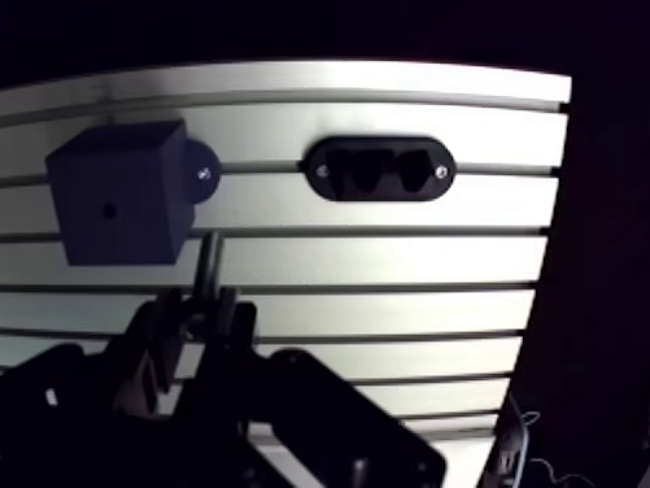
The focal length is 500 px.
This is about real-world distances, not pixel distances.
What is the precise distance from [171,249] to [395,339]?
0.700ft

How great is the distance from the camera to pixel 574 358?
168.8 centimetres

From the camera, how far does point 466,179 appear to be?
35.0 centimetres

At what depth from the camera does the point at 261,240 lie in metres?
0.367

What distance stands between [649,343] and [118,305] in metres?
2.009

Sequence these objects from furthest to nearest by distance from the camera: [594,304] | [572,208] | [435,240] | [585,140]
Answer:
[594,304], [572,208], [585,140], [435,240]

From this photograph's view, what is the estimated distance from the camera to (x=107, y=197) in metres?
0.272

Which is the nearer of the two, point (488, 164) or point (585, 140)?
point (488, 164)

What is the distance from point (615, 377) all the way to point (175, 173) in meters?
2.031

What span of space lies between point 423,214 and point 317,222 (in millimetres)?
78

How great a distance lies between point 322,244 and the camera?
14.55 inches

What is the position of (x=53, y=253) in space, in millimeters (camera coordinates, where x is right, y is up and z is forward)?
(-221, -7, 365)

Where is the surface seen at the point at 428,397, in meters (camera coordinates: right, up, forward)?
(0.099, -0.144, 0.448)

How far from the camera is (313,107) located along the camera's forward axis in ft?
1.057

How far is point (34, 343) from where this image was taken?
406mm

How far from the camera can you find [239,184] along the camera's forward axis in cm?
34.6

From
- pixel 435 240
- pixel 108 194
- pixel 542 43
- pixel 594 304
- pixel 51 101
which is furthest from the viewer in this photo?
pixel 594 304

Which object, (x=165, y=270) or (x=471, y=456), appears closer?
(x=165, y=270)

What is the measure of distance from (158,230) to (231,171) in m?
0.083

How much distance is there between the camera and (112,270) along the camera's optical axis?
0.375 meters

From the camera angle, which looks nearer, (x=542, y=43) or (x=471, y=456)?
(x=471, y=456)

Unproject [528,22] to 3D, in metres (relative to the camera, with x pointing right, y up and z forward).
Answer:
(0.561, 0.600, 1.176)

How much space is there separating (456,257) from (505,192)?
0.064 m
